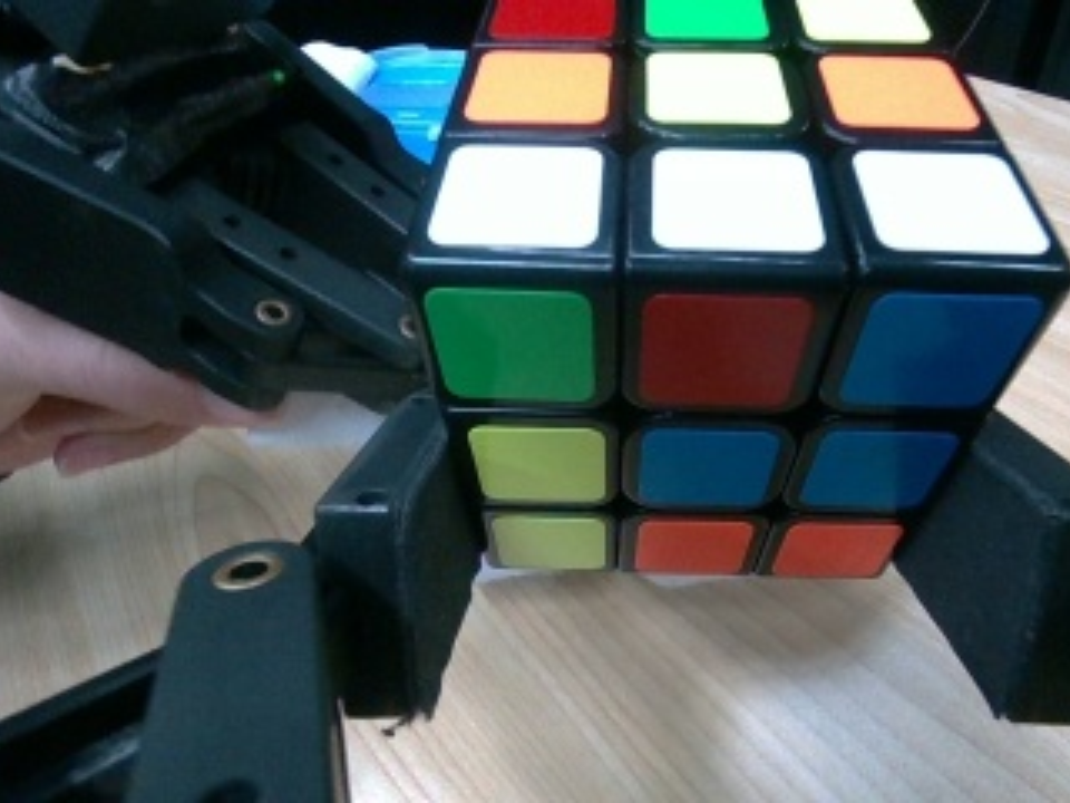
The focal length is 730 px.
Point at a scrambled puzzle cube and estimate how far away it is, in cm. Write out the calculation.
Position in the image: (710, 316)
Opposite edges: (409, 287), (1068, 287)
Span in the image = 1068 - 409 = 659 px
True span ≈ 5.2 cm
Depth = focal length * true span / span in the image = 730 * 5.2 / 659 = 5.8 cm
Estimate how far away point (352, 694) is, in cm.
6.9
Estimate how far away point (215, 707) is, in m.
0.049
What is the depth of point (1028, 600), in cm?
6.8
